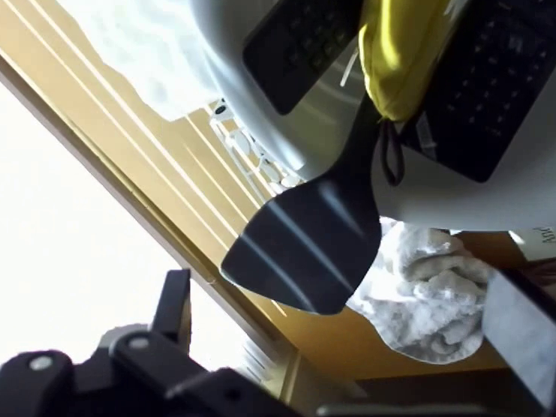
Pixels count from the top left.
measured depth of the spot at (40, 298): 59.3 centimeters
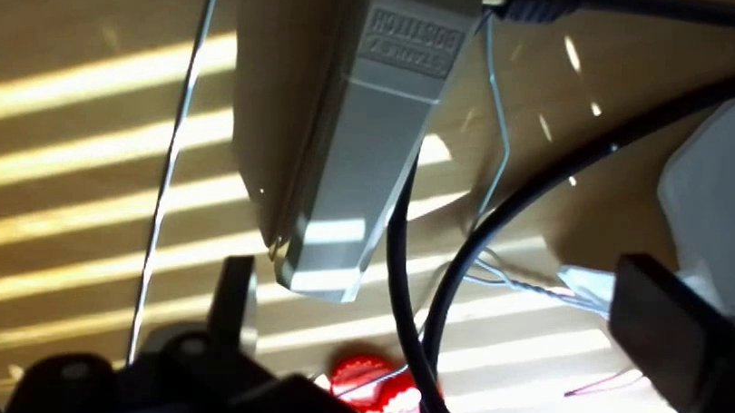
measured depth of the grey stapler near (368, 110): 20.0 centimeters
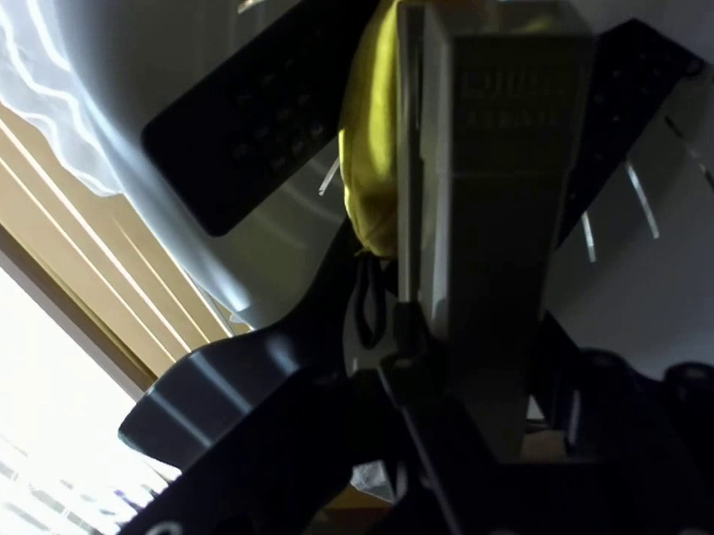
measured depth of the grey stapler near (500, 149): 10.1 centimeters
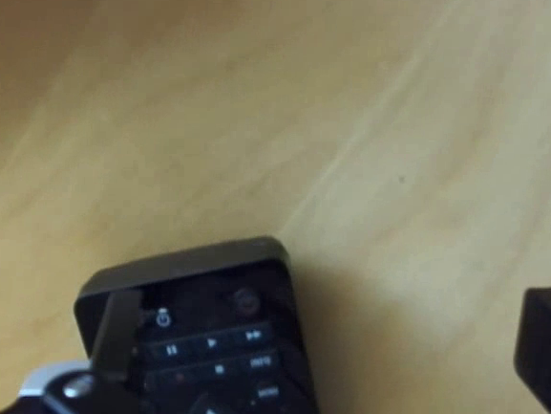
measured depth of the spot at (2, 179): 18.7 centimeters
